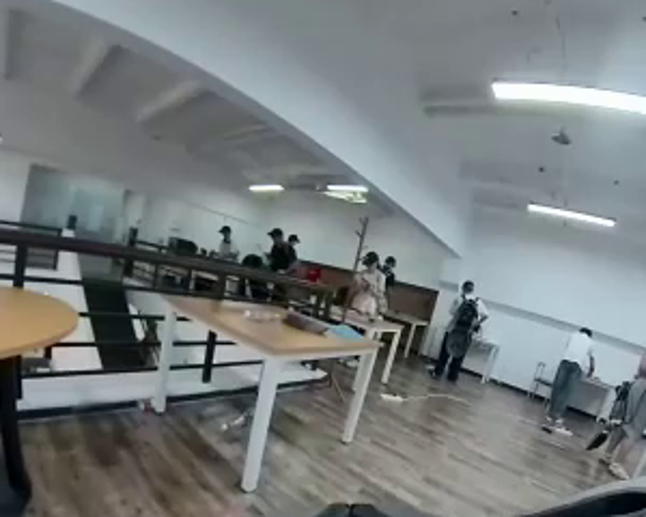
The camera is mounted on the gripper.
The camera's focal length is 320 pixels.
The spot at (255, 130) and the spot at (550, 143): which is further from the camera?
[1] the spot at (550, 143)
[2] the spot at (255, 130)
[2] the spot at (255, 130)
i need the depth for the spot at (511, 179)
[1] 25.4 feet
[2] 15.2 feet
[2] 15.2 feet
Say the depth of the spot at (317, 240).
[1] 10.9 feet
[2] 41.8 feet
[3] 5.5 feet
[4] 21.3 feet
[4] 21.3 feet
